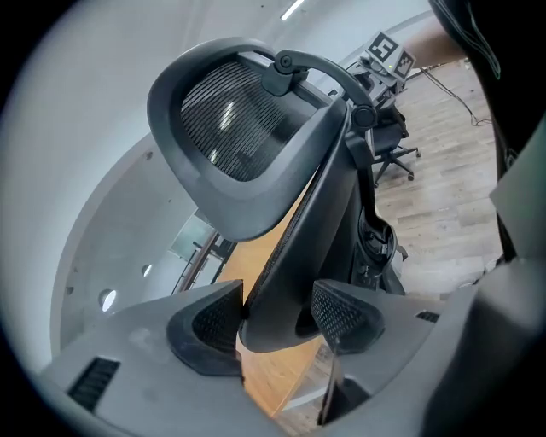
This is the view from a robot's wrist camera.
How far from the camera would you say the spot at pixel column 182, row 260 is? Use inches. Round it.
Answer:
228 inches
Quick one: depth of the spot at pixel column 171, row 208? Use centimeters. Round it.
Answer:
456 centimeters
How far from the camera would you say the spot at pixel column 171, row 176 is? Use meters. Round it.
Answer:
3.88 meters
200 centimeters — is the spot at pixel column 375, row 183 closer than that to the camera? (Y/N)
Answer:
Y
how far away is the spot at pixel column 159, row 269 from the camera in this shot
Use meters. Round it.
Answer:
4.62 meters
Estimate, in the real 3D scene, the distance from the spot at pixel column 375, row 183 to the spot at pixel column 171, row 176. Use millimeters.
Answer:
5726 millimeters
